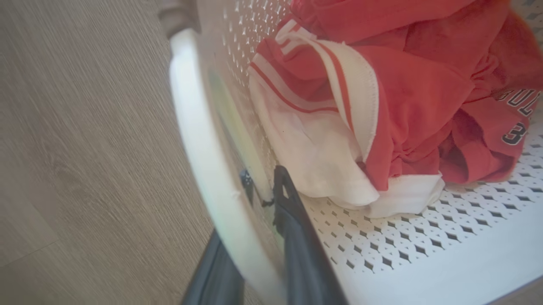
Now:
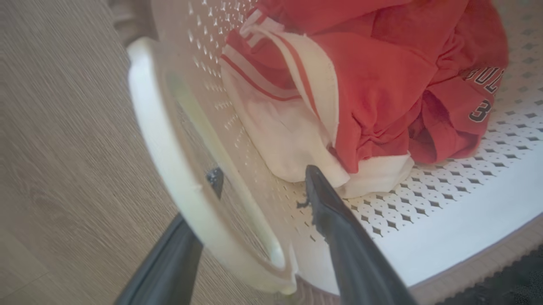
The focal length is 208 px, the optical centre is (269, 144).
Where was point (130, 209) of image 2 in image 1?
[141, 187]
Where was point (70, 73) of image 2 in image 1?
[104, 63]
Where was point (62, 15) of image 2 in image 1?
[103, 12]
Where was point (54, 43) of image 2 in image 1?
[93, 35]
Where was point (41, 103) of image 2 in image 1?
[75, 86]
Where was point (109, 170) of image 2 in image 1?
[127, 151]
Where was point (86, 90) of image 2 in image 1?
[116, 78]
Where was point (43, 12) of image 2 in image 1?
[86, 7]
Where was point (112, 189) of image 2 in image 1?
[127, 168]
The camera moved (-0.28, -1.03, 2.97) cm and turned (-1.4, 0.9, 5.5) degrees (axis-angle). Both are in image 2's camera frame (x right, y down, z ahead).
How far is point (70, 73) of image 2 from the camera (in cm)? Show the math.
In image 1: (104, 63)
Lens distortion: too large to triangulate
Depth ~ 21.4 cm
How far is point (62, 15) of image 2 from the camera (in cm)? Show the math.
In image 1: (103, 12)
Lens distortion: too large to triangulate
Depth ~ 20.2 cm
